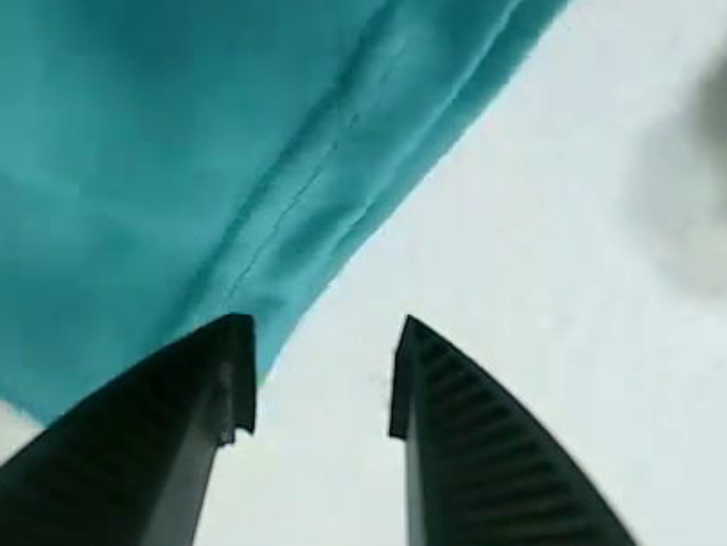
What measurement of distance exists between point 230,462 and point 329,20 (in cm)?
10.8

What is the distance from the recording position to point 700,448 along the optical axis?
21.1 cm

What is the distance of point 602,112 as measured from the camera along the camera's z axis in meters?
0.176

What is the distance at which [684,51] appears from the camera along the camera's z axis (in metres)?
0.173

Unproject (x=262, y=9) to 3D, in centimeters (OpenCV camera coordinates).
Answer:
(-2.0, -5.3, 16.1)

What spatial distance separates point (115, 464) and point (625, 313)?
135mm

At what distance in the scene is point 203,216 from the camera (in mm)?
176

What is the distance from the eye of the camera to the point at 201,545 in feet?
0.685

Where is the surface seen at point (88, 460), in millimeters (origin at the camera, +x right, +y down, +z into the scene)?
(-32, 22, 94)

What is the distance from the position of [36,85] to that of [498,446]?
0.119 m

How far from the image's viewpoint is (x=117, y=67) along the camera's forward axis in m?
0.162

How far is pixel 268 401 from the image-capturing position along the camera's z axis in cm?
19.4

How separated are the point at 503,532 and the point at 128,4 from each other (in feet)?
0.404

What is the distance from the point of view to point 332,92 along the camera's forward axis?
6.62 inches
